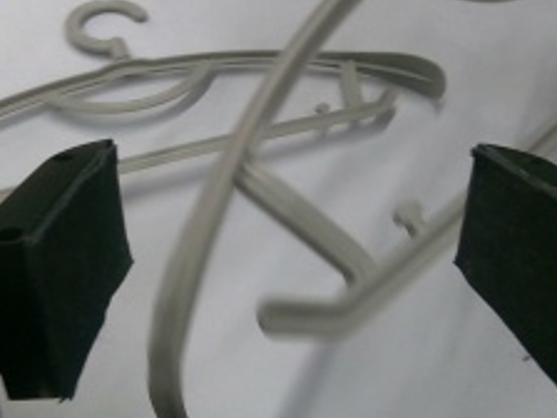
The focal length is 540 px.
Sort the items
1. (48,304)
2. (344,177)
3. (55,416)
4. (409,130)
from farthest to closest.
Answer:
(409,130)
(344,177)
(55,416)
(48,304)

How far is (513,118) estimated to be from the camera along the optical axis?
0.405 metres

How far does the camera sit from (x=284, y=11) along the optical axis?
452mm

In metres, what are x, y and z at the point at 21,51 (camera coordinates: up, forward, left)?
(0.116, 0.394, 0.189)

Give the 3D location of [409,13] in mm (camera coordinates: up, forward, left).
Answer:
(165, 465, -110)

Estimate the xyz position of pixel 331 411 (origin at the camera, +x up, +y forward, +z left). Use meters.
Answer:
(-0.102, 0.269, -0.027)

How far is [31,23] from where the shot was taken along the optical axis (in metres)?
0.413

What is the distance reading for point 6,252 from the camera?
0.075 meters

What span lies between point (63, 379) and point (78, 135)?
0.298m

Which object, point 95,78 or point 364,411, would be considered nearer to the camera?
point 364,411

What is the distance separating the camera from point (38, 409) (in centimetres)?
25.4

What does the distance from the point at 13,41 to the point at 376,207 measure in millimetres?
293

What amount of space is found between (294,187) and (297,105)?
0.074 meters

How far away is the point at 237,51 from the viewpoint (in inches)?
15.73

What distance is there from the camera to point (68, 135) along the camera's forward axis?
35.3 centimetres

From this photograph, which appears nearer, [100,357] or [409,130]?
[100,357]

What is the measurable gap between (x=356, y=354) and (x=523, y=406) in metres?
0.091

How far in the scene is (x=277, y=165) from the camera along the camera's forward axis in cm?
35.8

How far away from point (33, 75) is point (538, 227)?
376 millimetres

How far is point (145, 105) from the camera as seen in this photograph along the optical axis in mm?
360

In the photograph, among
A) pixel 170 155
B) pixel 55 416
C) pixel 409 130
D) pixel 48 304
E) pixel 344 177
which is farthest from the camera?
pixel 409 130

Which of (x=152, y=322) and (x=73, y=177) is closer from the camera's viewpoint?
(x=73, y=177)
